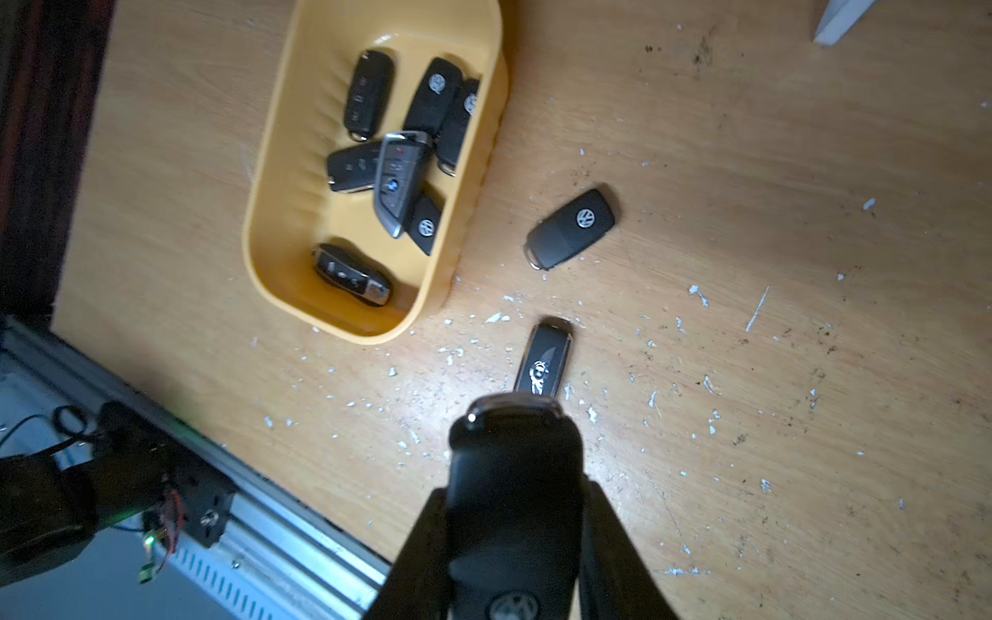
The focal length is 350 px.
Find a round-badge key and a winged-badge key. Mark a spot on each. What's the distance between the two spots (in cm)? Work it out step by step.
Round-badge key: at (571, 229), depth ~ 25.3 cm
Winged-badge key: at (543, 363), depth ~ 25.9 cm
Difference across the image ~ 9.4 cm
Depth difference = 25.9 - 25.3 = 0.6 cm
Total distance = sqrt(difference across the image**2 + depth difference**2) = sqrt(9.4**2 + 0.6**2) = 9.4 cm
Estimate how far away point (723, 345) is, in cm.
24.4
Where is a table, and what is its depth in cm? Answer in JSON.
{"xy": [752, 375], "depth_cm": 24.0}
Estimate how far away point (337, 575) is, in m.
0.33
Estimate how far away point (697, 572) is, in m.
0.25
